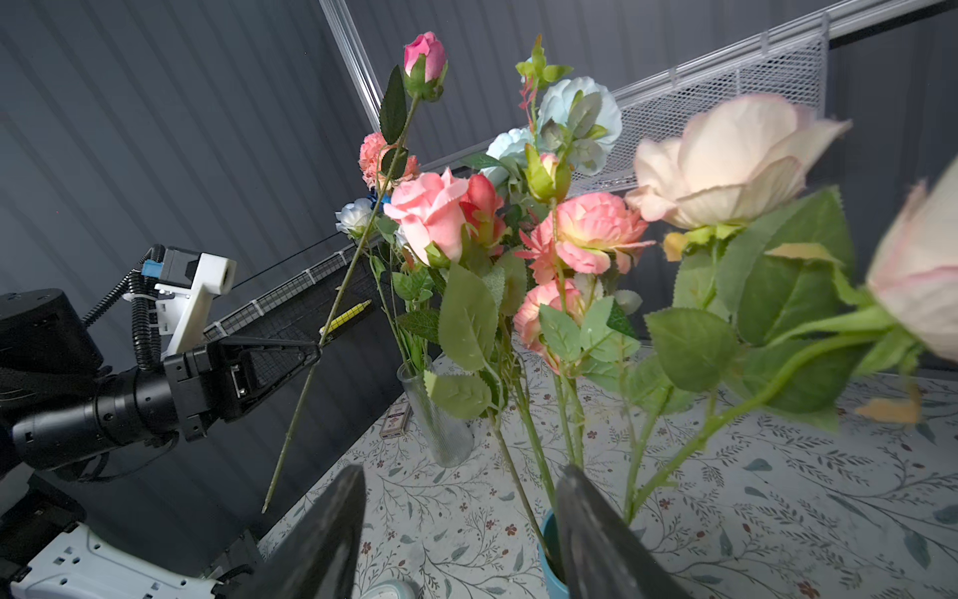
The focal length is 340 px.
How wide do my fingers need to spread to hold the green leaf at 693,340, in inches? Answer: Approximately 1.3 inches.
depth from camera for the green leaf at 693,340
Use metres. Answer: Approximately 0.144 metres.
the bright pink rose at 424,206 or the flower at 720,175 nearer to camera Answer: The flower.
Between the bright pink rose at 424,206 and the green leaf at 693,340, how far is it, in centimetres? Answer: Approximately 15.4 centimetres.
